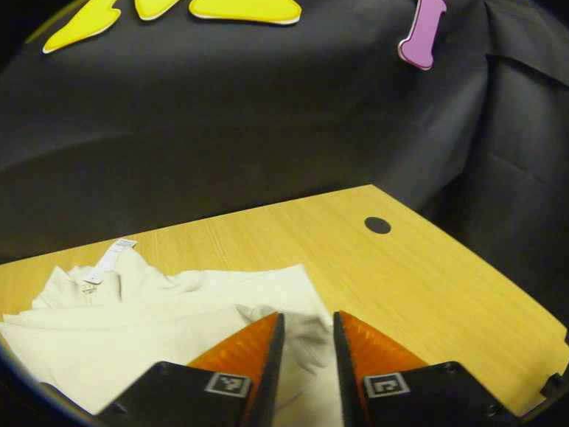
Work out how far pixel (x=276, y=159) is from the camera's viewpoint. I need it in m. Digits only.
0.374
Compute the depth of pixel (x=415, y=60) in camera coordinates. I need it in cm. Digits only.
31.3
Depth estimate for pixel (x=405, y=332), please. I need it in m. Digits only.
0.209
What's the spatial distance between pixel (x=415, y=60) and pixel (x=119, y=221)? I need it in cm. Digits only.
62.1
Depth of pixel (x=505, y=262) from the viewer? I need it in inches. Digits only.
19.7
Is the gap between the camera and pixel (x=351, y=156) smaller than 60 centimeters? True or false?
True.
